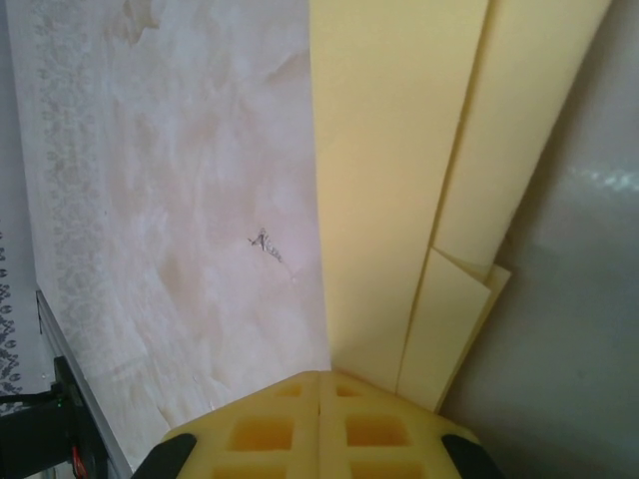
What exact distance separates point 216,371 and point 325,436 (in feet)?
0.314

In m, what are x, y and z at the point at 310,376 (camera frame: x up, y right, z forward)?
(-0.029, -0.002, 0.086)

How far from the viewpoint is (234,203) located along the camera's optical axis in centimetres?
12.4

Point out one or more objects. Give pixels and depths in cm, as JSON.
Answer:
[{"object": "small dark scribble", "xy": [268, 244], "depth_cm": 11.2}, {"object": "layered folds", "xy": [384, 200], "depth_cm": 7.0}]

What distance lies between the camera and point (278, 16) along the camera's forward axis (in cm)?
9.7

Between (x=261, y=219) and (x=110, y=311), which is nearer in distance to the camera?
(x=261, y=219)

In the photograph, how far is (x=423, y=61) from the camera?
59 mm

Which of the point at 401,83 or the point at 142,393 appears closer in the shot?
the point at 401,83

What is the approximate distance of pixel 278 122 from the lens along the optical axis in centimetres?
10.2

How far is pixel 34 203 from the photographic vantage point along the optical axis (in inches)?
19.62

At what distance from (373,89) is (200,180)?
89 mm

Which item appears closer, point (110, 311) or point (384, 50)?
point (384, 50)

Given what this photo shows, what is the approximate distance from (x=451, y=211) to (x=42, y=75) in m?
0.424

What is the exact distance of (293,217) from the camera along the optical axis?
10.2 cm

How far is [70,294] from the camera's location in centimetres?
37.1

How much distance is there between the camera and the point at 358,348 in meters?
0.081

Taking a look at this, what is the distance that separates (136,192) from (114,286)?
0.083 m

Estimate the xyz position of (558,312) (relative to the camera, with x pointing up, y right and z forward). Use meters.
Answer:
(-0.010, 0.035, 0.057)
